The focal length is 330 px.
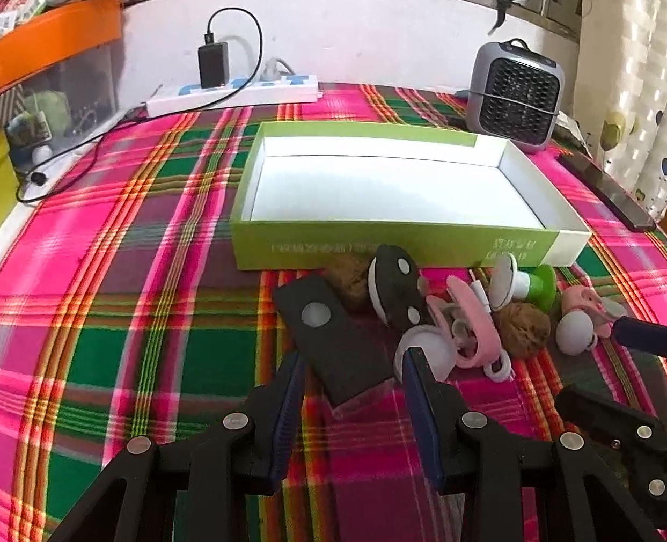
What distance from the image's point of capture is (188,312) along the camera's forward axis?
16.9cm

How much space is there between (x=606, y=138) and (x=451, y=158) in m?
0.358

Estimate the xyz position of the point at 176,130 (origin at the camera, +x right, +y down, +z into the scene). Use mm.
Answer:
(-198, -176, 355)

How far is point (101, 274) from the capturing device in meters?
0.185

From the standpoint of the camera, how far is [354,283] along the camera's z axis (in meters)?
0.160

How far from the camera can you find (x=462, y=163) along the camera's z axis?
11.82 inches

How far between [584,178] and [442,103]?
263 mm

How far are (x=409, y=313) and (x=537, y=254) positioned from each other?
11.4 centimetres

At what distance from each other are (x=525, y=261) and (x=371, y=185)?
0.132 metres

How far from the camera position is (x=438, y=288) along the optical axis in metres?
0.187

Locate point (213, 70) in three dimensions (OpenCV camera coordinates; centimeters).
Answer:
(-17.6, -28.5, 38.8)

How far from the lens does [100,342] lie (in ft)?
0.493

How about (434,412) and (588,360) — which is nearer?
(434,412)

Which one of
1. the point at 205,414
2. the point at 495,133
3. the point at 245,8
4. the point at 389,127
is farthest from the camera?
the point at 245,8

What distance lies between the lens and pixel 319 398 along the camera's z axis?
5.51 inches

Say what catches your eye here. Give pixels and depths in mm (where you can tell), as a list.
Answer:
- power strip (272, 95): 408 mm
- green box (396, 245)

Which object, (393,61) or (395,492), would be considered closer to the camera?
(395,492)

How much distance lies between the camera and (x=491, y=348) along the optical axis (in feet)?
0.450
